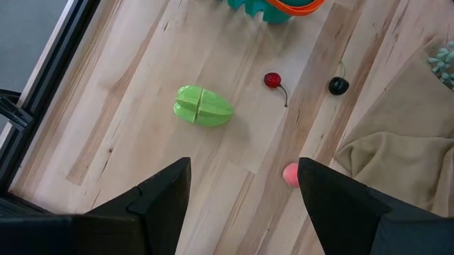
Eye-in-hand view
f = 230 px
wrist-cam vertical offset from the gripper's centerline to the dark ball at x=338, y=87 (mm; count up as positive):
+3
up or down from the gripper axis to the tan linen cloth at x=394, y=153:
down
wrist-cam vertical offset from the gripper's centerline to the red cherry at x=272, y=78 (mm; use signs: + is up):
+13
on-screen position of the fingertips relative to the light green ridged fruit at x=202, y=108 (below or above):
below
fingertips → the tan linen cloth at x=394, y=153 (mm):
291
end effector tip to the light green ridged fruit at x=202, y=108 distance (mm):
191
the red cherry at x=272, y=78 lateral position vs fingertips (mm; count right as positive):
+49
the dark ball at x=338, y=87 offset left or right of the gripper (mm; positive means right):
+138
